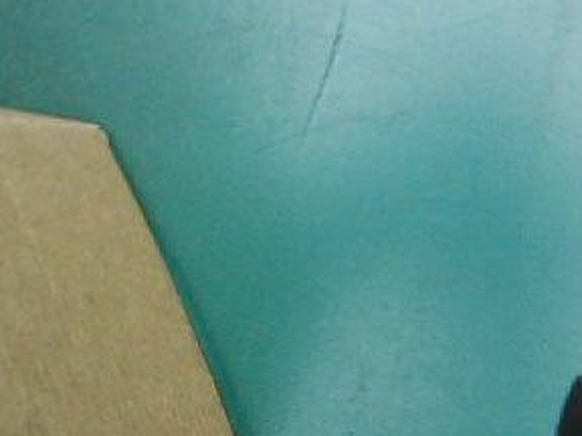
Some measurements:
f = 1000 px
Input: Is the camera more than 52 cm away from the bare teal-green cover seen at (x=506, y=43)?
Output: No
Input: Roughly how far is the bare teal-green cover seen at (x=506, y=43) from the spot at (x=27, y=9) in the actual scene? (Unit: centimetres)
Output: About 12.8 cm
Input: Range to the spot at (x=500, y=178)? (Unit: centimetres)
Output: About 25.2 cm
Input: If I'm looking through this camera, how far away is the spot at (x=257, y=378)? (Unit: centimetres)
Output: About 27.0 cm
Input: Estimate the camera's range to the spot at (x=265, y=134). (Unit: centimetres)
Output: About 26.1 cm
